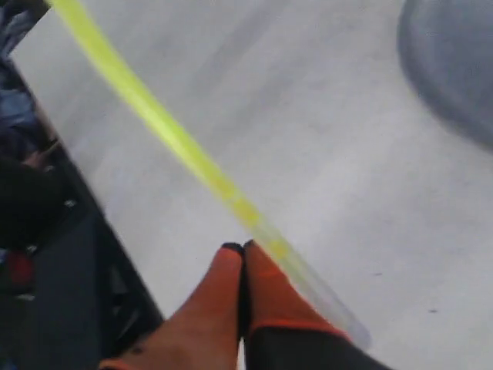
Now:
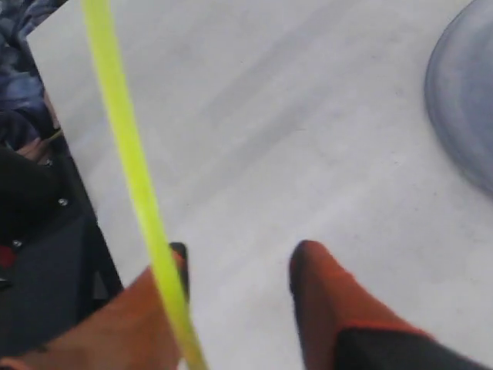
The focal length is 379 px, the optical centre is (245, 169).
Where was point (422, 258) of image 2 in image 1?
[415, 206]
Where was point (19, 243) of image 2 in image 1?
[34, 248]
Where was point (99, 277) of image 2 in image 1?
[115, 271]
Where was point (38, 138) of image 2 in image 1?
[36, 151]
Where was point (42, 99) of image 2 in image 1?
[34, 114]
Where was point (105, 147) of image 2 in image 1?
[104, 148]
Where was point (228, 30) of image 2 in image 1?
[208, 19]
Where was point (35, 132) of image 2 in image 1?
[32, 145]
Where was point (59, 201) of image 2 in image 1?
[66, 203]
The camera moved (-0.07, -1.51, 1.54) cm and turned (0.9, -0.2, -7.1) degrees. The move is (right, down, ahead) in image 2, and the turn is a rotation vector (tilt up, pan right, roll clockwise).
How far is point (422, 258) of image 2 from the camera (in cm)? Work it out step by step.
In image 1: (415, 206)
Lens distortion: small
With the camera's turn undone = (415, 206) rotated by (-0.9, 0.2, 7.1) degrees = (411, 233)
Disparity in y = 233 - 258 = -25 px
Pixels from centre = 233 - 169 = 64 px
Depth = (focal length × move down - pixels from centre × move ahead) / disparity = (379 × (-1.51) - 64 × 1.54) / (-25) = (-572.29 - 98.56) / (-25) = -670.85 / (-25) = 26.8 cm
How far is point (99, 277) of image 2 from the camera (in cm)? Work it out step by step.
In image 1: (115, 271)
Lens distortion: small
With the camera's turn undone = (115, 271) rotated by (-0.9, 0.2, 7.1) degrees = (104, 260)
Disparity in y = 260 - 277 = -17 px
Pixels from centre = 260 - 169 = 91 px
Depth = (focal length × move down - pixels from centre × move ahead) / disparity = (379 × (-1.51) - 91 × 1.54) / (-17) = (-572.29 - 140.14) / (-17) = -712.43 / (-17) = 41.9 cm
